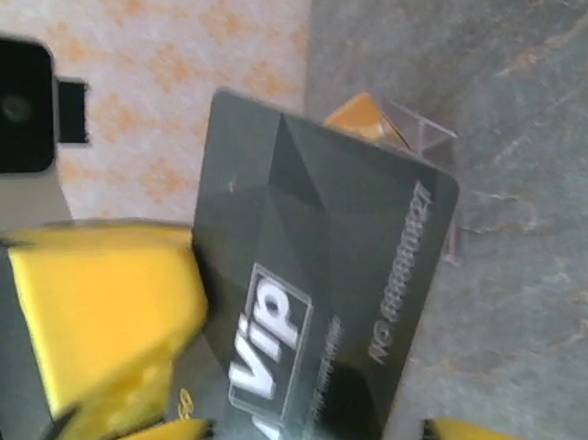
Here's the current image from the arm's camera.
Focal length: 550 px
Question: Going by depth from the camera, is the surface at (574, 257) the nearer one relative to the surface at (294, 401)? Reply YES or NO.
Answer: NO.

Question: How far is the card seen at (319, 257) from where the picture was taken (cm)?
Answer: 8.8cm.

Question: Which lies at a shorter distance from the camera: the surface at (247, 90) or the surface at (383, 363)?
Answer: The surface at (383, 363).

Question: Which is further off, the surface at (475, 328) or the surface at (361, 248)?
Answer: The surface at (475, 328).

